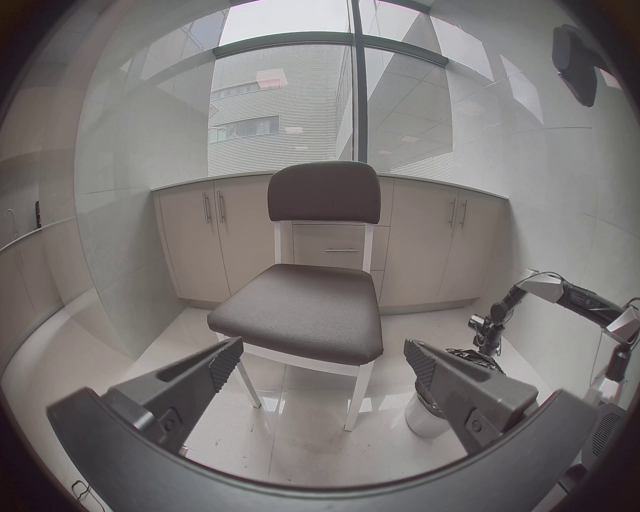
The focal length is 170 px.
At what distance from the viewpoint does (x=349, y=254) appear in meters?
0.813

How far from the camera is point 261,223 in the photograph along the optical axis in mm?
753

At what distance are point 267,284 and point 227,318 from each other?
17.2 centimetres

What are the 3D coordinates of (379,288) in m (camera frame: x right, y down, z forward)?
(0.315, 0.172, 0.879)

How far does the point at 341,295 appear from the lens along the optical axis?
42.4 cm

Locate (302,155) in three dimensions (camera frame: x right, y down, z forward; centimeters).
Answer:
(-13.0, -71.3, 112.8)

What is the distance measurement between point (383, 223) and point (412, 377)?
705 mm

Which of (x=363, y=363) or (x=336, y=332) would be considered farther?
(x=336, y=332)

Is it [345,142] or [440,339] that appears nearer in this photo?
[440,339]

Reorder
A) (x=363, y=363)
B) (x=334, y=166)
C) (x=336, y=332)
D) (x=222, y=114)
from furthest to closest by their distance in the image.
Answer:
(x=222, y=114)
(x=334, y=166)
(x=336, y=332)
(x=363, y=363)

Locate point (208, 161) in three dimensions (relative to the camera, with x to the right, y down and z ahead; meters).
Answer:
(-0.883, -0.749, 1.118)

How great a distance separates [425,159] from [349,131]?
24.21 inches

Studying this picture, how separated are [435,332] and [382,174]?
2.951 ft

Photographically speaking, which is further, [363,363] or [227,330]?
[227,330]

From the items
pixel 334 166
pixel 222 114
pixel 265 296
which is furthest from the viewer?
pixel 222 114

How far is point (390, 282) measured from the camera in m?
0.867

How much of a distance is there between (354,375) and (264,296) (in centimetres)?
27.2

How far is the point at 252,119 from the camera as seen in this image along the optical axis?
1.025 meters

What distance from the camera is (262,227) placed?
759 mm

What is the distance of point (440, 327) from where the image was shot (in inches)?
33.78

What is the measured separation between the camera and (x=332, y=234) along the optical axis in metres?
0.780

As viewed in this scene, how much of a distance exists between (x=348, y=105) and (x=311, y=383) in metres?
1.661

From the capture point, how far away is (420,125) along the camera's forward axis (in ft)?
3.327
